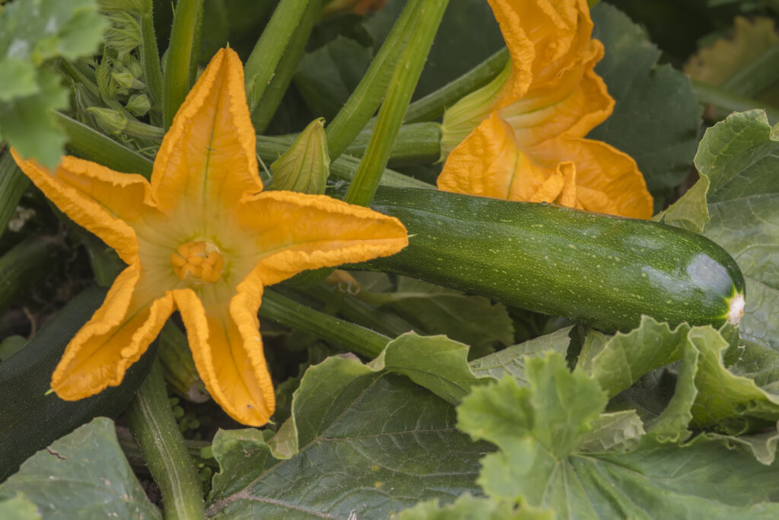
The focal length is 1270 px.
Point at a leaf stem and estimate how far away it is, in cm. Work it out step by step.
Location: (322, 324)
Edge pixels: (262, 302), (383, 348)
Apparent size = √((383 - 262)² + (348 - 302)²) = 129 px
True size ≈ 6.1 cm
Depth = focal length · true size / apparent size = 1270 · 6.1 / 129 = 60.1 cm
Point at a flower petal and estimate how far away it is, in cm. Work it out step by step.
Location: (313, 233)
Edge pixels: (241, 224), (407, 234)
Apparent size = √((407 - 241)² + (234 - 224)²) = 166 px
True size ≈ 6.7 cm
Depth = focal length · true size / apparent size = 1270 · 6.7 / 166 = 51.3 cm
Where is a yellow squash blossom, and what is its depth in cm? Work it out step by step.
Location: (201, 246)
Edge pixels: (79, 398), (241, 68)
Apparent size = √((241 - 79)² + (398 - 68)²) = 368 px
True size ≈ 15.0 cm
Depth = focal length · true size / apparent size = 1270 · 15.0 / 368 = 51.8 cm
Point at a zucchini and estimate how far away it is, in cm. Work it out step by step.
Location: (562, 259)
Edge pixels: (372, 205), (743, 293)
Apparent size = √((743 - 372)² + (293 - 205)²) = 381 px
True size ≈ 17.2 cm
Depth = focal length · true size / apparent size = 1270 · 17.2 / 381 = 57.3 cm
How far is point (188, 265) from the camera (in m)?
0.545
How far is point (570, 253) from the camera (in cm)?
56.9
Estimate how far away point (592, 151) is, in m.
0.628
